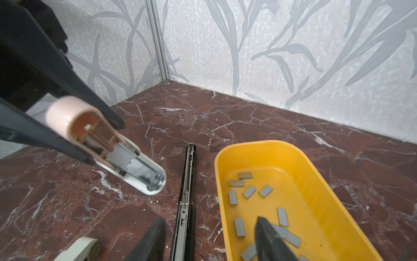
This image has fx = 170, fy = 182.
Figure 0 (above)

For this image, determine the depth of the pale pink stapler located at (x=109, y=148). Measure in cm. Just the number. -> 12
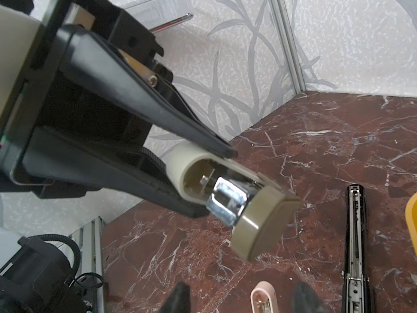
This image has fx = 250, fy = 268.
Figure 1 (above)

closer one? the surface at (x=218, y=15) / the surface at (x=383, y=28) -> surface at (x=383, y=28)
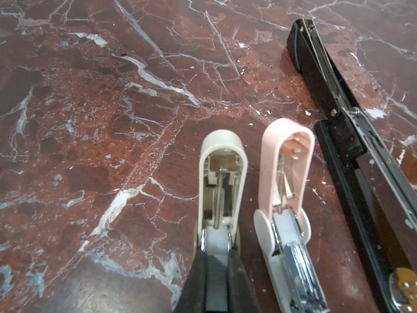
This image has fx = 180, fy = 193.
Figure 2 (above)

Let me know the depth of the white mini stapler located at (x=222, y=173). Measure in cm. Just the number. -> 8
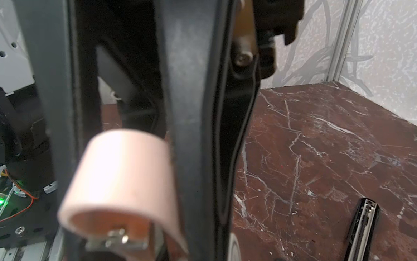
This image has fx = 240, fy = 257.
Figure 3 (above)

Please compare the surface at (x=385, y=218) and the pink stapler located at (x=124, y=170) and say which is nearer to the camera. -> pink stapler located at (x=124, y=170)
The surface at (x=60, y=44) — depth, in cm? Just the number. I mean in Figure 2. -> 22
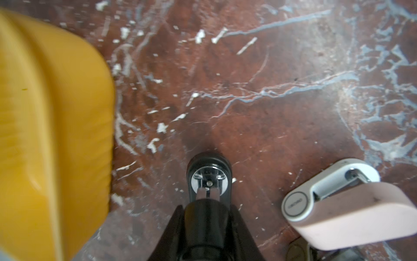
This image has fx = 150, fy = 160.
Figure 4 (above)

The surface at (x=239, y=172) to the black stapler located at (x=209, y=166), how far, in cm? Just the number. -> 4
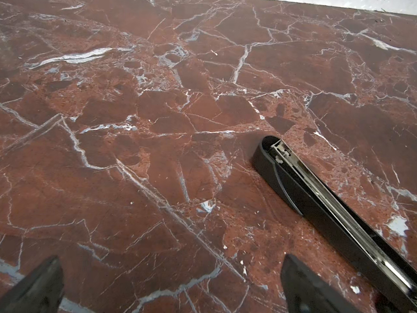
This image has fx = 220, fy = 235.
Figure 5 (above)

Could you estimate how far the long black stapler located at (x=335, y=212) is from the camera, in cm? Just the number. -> 19
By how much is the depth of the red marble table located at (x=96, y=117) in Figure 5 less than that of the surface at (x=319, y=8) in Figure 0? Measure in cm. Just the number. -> 21
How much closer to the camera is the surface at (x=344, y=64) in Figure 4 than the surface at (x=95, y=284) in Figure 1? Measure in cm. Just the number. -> 39
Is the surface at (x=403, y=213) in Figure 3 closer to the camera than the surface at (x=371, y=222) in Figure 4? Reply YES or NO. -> NO
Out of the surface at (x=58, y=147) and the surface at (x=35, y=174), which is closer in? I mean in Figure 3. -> surface at (x=58, y=147)
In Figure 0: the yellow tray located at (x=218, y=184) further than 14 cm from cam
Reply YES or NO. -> YES
